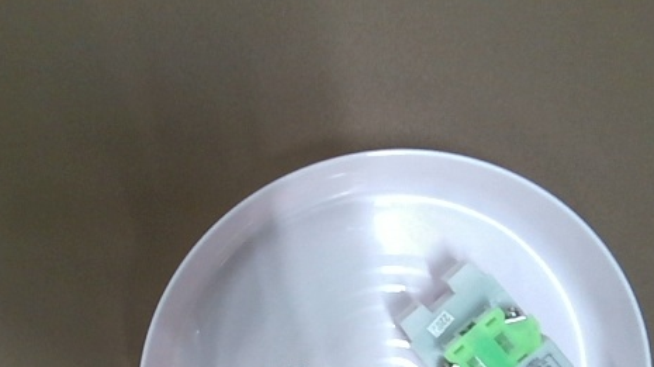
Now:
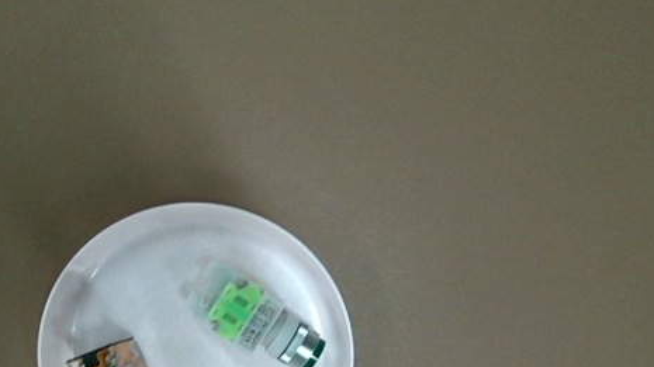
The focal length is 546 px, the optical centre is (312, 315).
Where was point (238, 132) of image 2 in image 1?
[560, 63]
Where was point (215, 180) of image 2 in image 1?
[499, 132]
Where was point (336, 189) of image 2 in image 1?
out of view
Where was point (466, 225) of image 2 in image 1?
out of view
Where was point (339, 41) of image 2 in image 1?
out of view
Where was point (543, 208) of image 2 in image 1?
out of view
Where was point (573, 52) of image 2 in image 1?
out of view
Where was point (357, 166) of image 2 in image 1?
out of view
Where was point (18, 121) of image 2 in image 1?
out of view
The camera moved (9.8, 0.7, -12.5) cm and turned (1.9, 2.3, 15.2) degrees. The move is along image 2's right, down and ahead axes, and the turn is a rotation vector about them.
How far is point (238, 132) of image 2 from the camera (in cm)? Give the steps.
In image 1: (560, 63)
Lens distortion: small
Without the rotation = (560, 63) rotated by (-1.9, -2.3, -15.2) degrees = (461, 37)
Disparity in x = 461 - 238 = 223 px
Pixels from centre = 461 - 312 = 149 px
Depth = (focal length × move right - pixels from centre × move ahead) / disparity = (546 × 9.8 - 149 × (-12.5)) / 223 = (5350.8 - (-1862.5)) / 223 = 7213.3 / 223 = 32.3 cm
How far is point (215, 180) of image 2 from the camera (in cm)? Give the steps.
In image 1: (499, 132)
Lens distortion: small
Without the rotation = (499, 132) rotated by (-1.9, -2.3, -15.2) degrees = (422, 115)
Disparity in x = 422 - 215 = 207 px
Pixels from centre = 422 - 312 = 110 px
Depth = (focal length × move right - pixels from centre × move ahead) / disparity = (546 × 9.8 - 110 × (-12.5)) / 207 = (5350.8 - (-1375)) / 207 = 6725.8 / 207 = 32.5 cm
